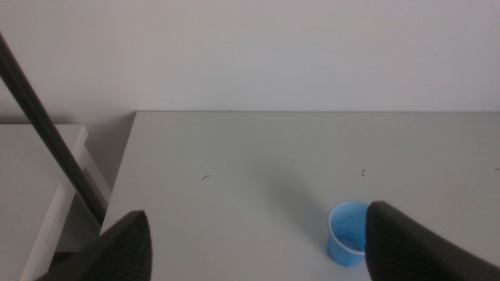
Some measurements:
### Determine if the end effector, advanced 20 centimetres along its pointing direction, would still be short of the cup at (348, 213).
Yes.

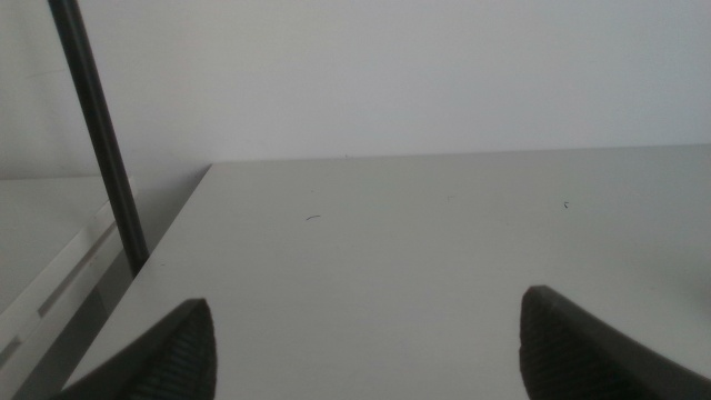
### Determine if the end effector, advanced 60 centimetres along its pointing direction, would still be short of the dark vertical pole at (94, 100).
No.

